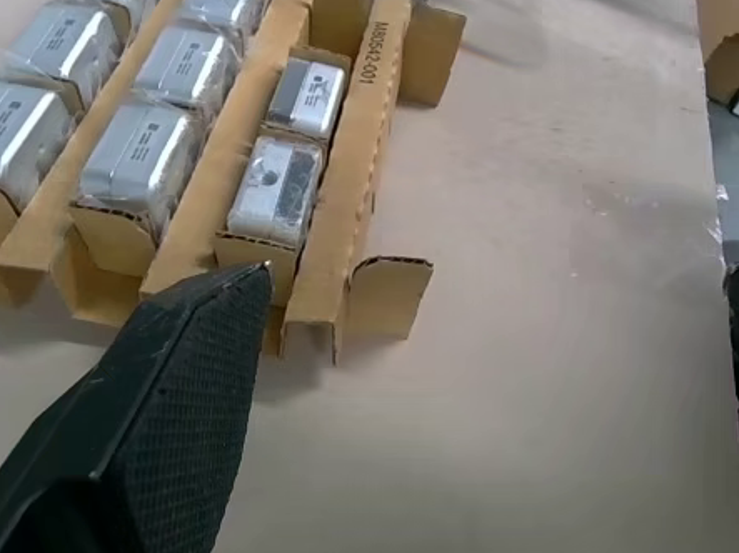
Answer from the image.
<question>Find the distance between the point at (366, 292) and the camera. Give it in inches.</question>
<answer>about 8.5 inches</answer>
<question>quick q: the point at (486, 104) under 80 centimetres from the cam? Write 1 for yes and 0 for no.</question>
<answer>1</answer>
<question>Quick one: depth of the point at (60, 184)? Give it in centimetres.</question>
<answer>about 21.8 centimetres</answer>
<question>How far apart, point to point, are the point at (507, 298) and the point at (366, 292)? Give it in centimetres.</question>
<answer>about 7.1 centimetres</answer>
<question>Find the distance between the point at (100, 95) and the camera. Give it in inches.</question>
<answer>about 9.4 inches</answer>
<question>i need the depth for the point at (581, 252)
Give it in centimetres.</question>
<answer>about 27.7 centimetres</answer>
